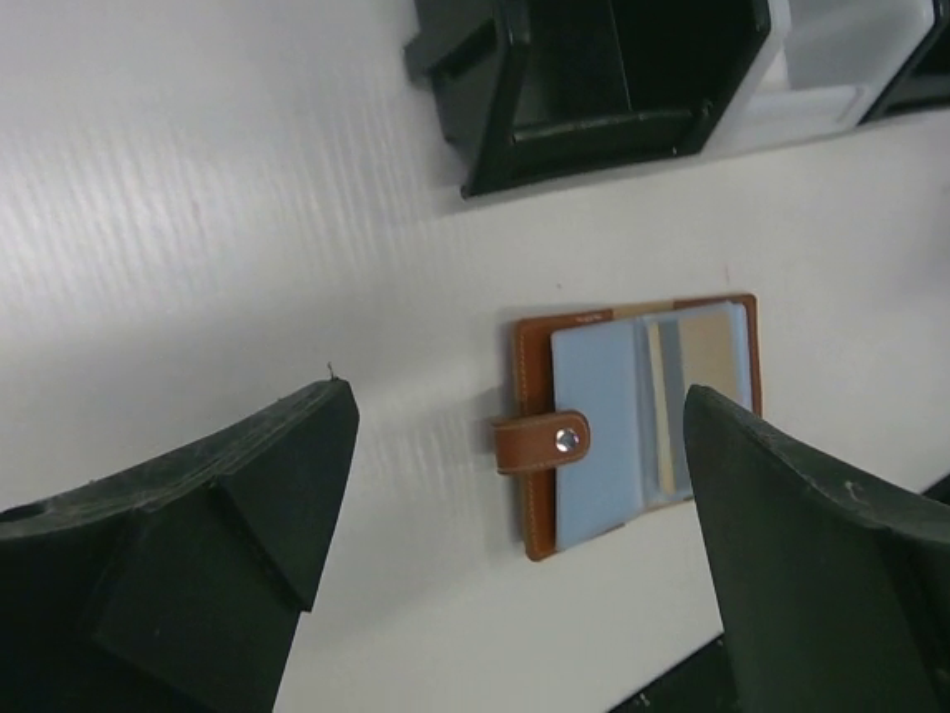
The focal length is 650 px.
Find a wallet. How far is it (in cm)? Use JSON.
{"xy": [591, 448], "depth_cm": 28.9}
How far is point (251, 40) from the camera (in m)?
0.22
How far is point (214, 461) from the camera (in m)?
0.09
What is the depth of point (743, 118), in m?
0.29
